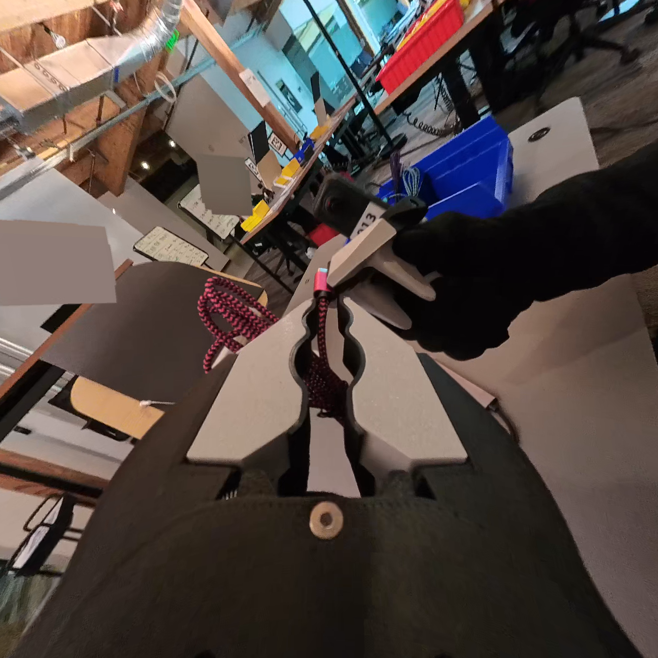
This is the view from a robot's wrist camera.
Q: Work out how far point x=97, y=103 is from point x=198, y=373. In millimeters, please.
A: 5919
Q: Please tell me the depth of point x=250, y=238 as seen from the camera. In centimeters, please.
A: 268.8
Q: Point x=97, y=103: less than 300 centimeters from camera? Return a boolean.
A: false
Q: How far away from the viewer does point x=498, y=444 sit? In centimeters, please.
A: 6.6
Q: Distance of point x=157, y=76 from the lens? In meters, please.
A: 4.268
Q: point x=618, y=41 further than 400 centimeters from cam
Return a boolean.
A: false
